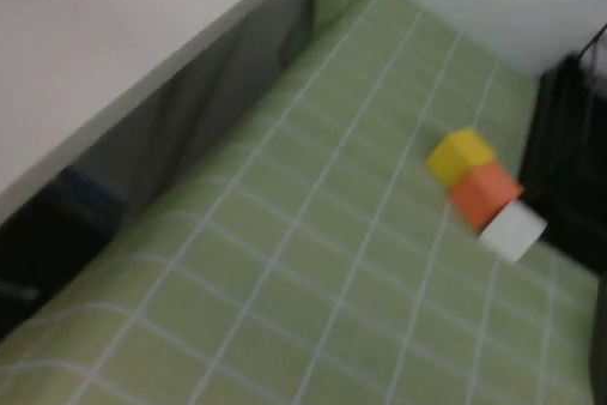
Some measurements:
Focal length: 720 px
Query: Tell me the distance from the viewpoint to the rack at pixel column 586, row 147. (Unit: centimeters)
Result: Around 61.9 cm
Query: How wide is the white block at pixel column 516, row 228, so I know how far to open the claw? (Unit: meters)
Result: Around 0.041 m
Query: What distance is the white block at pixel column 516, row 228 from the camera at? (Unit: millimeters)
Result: Around 548 mm
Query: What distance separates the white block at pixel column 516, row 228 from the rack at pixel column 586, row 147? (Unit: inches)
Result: Around 4.7 in
